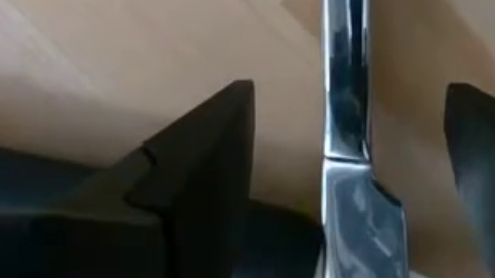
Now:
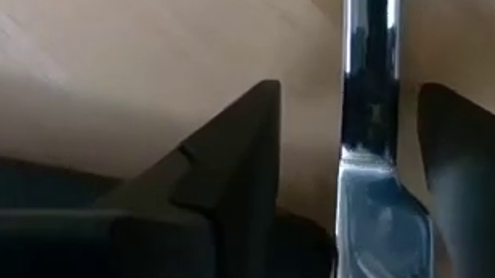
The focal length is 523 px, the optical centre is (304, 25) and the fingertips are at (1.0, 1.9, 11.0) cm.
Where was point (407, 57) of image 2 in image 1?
[385, 71]
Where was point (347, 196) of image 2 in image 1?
[331, 191]
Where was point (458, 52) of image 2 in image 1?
[431, 65]
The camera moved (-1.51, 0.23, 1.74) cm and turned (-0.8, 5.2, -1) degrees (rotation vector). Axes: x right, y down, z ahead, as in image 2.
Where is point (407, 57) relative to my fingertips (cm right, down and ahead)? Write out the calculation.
Same point in image 1: (385, 71)
Lens distortion: small
Without the rotation = (385, 71) rotated by (0.8, -5.2, 1) degrees = (336, 64)
Parallax in x = 336 − 407 = -71 px
Pixels from centre = 336 − 304 = 32 px
Depth = (focal length × move right − pixels from centre × move ahead) ÷ parallax = (523 × (-1.51) − 32 × 1.74) ÷ (-71) = (-789.73 − 55.68) ÷ (-71) = -845.41 ÷ (-71) = 11.9 cm
Right of the camera = (x − centre x) × depth ÷ focal length = (407 − 304) × 11.9 ÷ 523 = 2.3 cm
Down from the camera = (y − centre y) × depth ÷ focal length = (57 − 25) × 11.9 ÷ 523 = 0.7 cm
Offset = (right, down, depth) − fingertips = (2.3, 0.7, 11.9) − (1.0, 1.9, 11.0) = (1.3, -1.2, 0.9) cm
Between the fingers? maybe
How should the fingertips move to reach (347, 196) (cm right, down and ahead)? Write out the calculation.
Same point in image 1: (331, 191)
Lens distortion: small
Without the rotation = (331, 191) rotated by (0.8, -5.2, 1) degrees = (281, 183)
Parallax in x = 281 − 347 = -66 px
Pixels from centre = 281 − 304 = -23 px
Depth = (focal length × move right − pixels from centre × move ahead) ÷ parallax = (523 × (-1.51) − (-23) × 1.74) ÷ (-66) = (-789.73 − (-40.02)) ÷ (-66) = -749.71 ÷ (-66) = 11.4 cm
Right of the camera = (x − centre x) × depth ÷ focal length = (347 − 304) × 11.4 ÷ 523 = 0.9 cm
Down from the camera = (y − centre y) × depth ÷ focal length = (196 − 25) × 11.4 ÷ 523 = 3.7 cm
Offset = (right, down, depth) − fingertips = (0.9, 3.7, 11.4) − (1.0, 1.9, 11.0) = (-0.1, 1.8, 0.4) cm
Between the fingers? no
